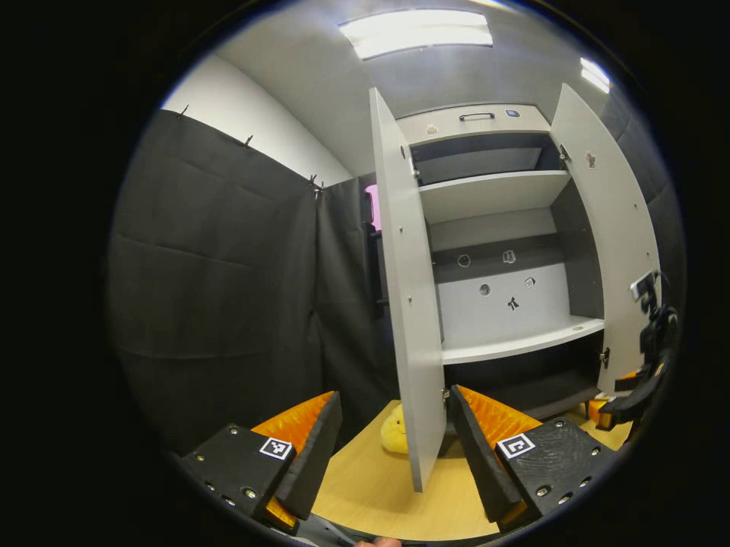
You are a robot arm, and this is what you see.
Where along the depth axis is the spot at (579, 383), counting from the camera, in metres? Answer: 0.385 metres
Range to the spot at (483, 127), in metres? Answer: 0.504 metres
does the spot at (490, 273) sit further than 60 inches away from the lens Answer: no
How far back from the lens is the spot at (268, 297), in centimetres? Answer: 113.2 centimetres
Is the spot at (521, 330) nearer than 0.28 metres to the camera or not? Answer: no
